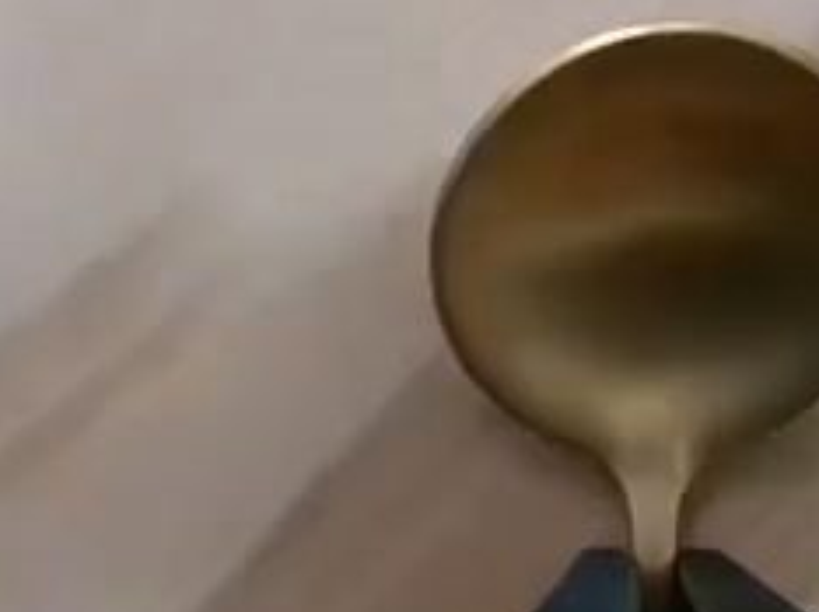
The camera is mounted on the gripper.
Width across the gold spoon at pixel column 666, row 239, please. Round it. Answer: 4 cm
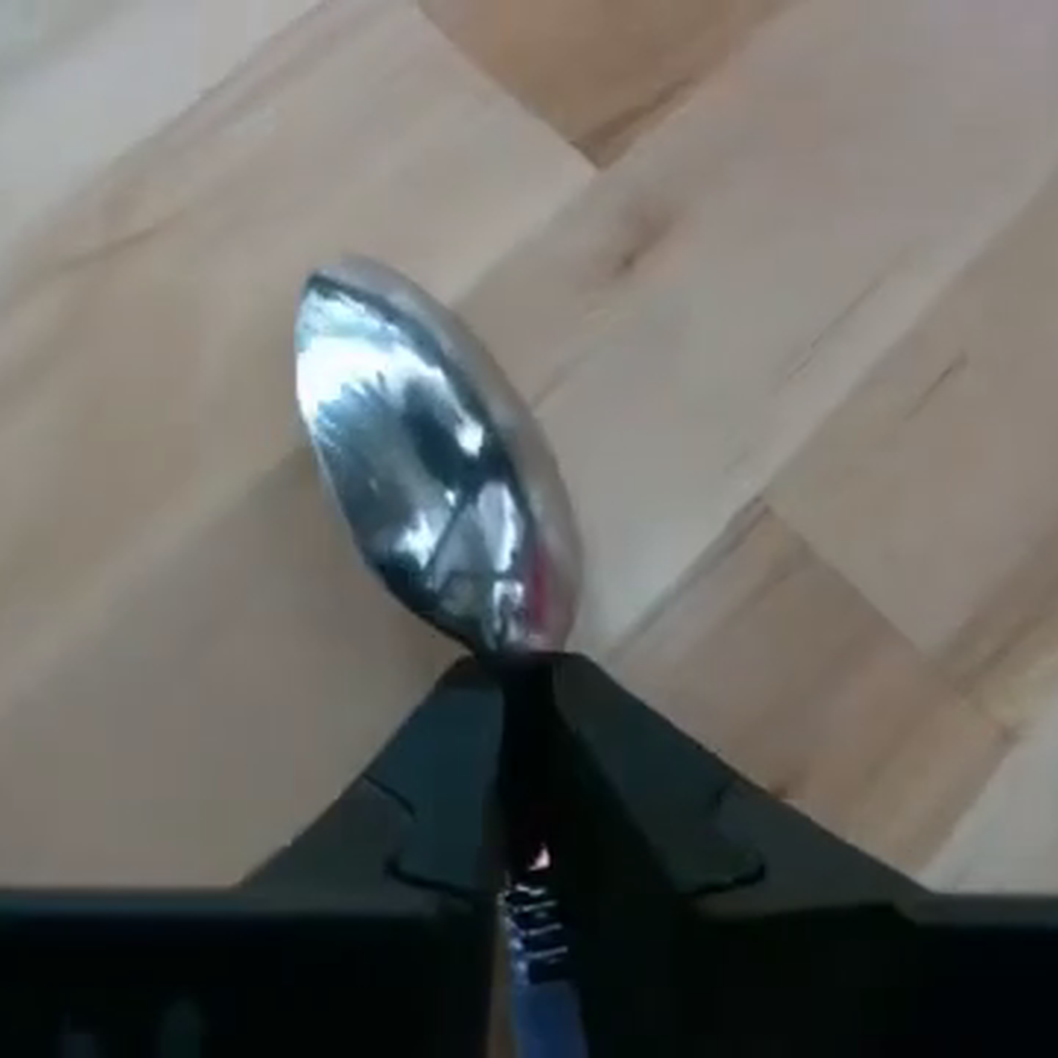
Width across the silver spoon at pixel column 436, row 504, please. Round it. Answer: 2 cm
